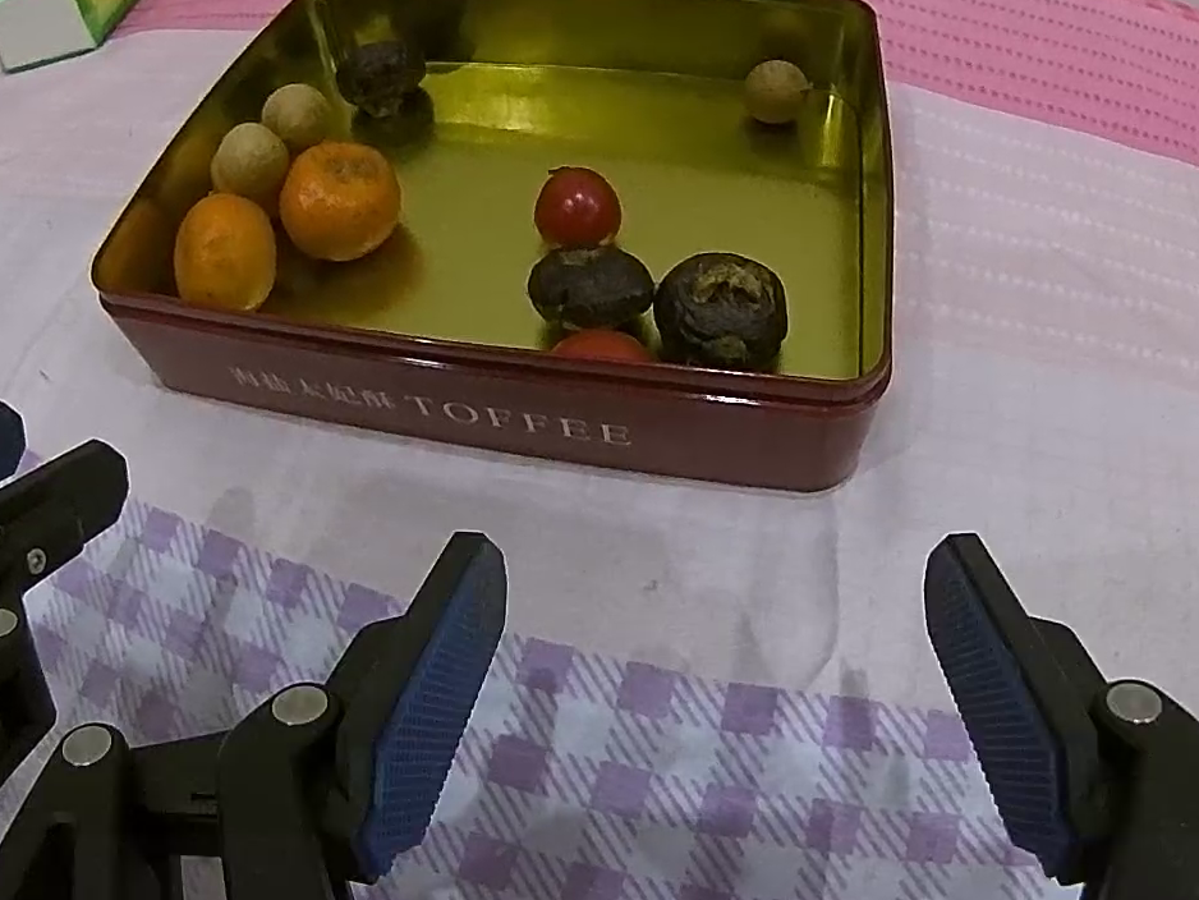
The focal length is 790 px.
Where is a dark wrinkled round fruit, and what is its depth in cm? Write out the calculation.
Location: (721, 308)
Edges: (653, 306), (786, 314)
Size in the image = √((786 − 653)² + (314 − 306)²) = 133 px
Real size ≈ 3.7 cm
Distance from the camera = focal length × real size ÷ size in the image = 790 × 3.7 ÷ 133 = 22.0 cm
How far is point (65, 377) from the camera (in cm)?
21.9
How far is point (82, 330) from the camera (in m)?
0.231
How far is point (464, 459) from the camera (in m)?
0.213
